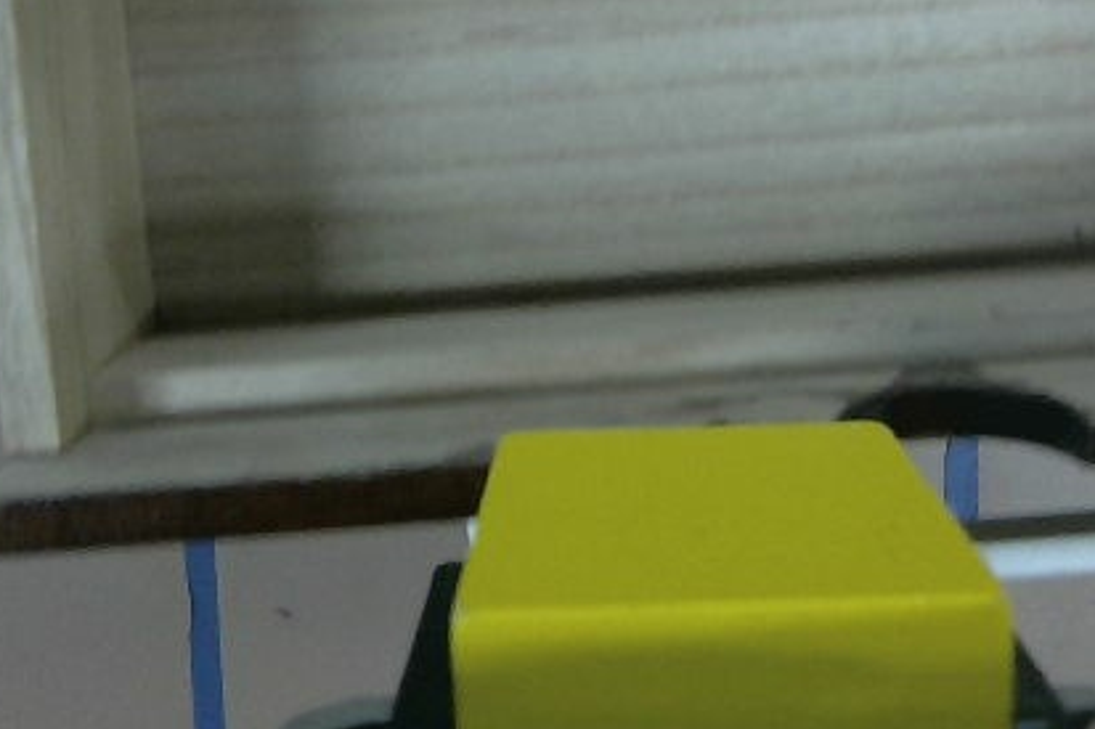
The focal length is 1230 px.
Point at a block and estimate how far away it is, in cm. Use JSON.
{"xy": [730, 632], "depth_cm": 10.7}
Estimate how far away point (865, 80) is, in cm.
26.1
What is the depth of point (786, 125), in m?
0.261
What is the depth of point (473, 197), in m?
0.259
